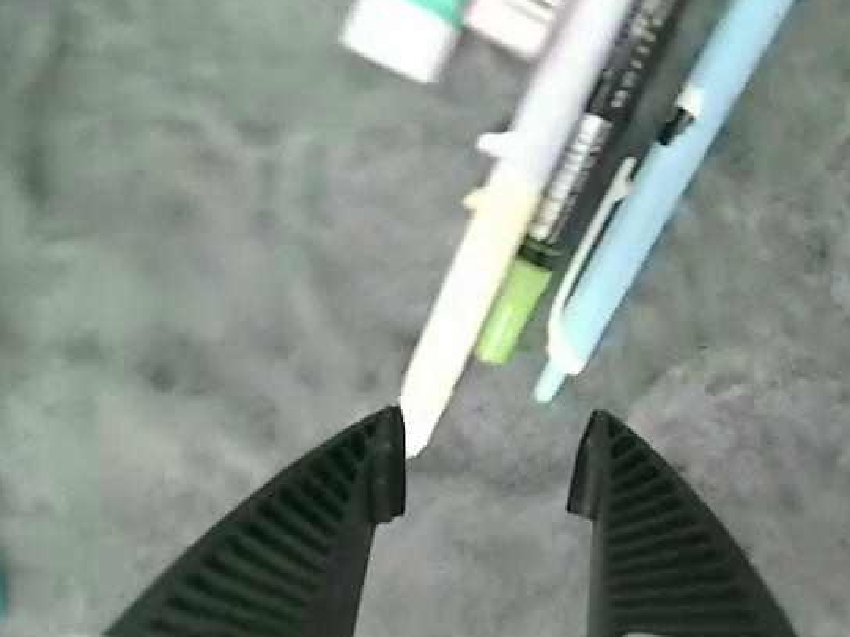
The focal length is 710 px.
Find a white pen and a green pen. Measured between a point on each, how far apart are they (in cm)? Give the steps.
White pen: at (562, 81), depth ≈ 15.8 cm
Green pen: at (589, 162), depth ≈ 16.6 cm
Gap in the image plane ≈ 1.8 cm
Depth gap = 16.6 - 15.8 = 0.8 cm
Straight-line distance = √(gap in the image plane² + depth gap²) = √(1.8² + 0.8²) = 2.0 cm
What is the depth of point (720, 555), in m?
0.094
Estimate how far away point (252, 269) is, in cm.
17.4
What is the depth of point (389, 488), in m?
0.120
